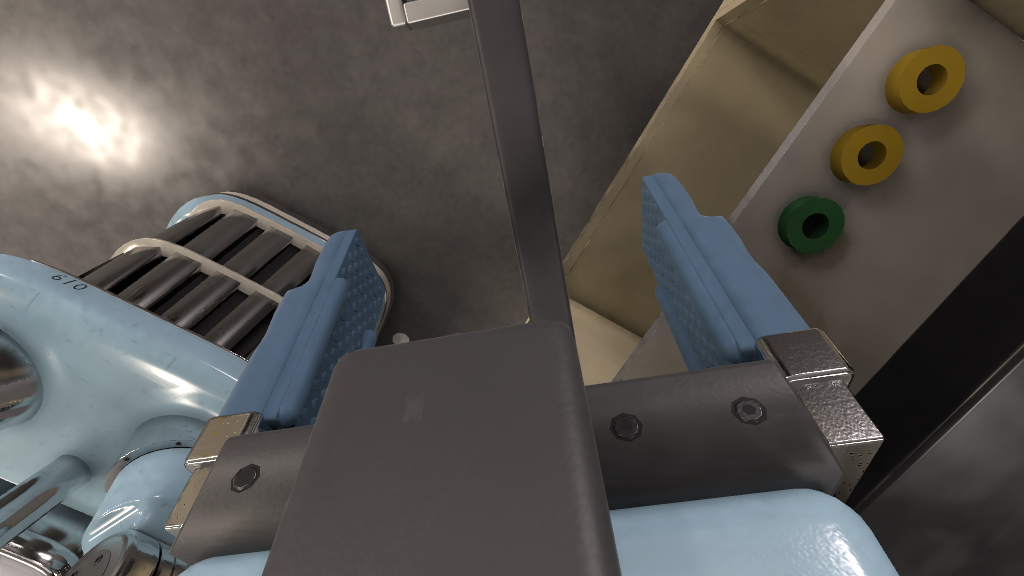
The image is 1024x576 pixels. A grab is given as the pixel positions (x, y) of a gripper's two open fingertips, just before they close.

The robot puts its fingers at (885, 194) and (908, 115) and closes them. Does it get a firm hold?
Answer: No

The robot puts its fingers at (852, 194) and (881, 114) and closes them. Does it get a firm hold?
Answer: Yes

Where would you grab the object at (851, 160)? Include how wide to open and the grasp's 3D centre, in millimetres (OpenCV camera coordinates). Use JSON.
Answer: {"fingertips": [[850, 192], [871, 114]], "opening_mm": 79, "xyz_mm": [365, -140, 472]}

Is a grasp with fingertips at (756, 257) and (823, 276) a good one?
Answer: No

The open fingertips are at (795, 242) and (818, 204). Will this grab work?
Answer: No

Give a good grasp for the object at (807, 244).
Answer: [[789, 257], [824, 187]]

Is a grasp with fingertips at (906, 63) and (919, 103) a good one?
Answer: No

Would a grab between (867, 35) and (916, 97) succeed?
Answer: No

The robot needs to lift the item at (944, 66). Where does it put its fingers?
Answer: [[913, 123], [924, 35]]

